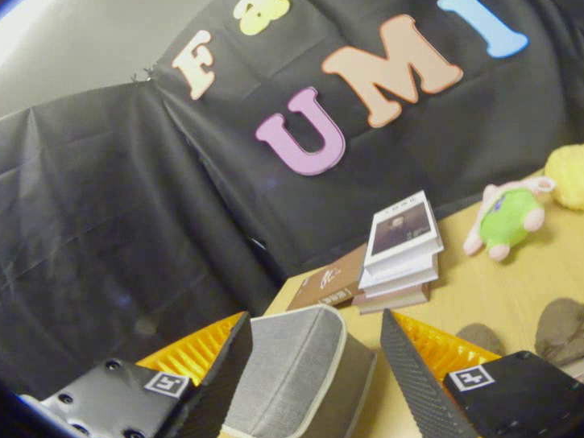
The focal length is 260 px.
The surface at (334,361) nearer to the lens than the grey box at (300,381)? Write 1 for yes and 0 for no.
0
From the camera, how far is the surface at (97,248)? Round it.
70 centimeters.
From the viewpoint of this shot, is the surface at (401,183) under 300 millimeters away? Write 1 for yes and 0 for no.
0
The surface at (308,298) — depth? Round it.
66 centimeters.
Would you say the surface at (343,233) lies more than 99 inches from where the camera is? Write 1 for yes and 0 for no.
0
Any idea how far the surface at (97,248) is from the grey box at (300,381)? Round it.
79 centimeters.
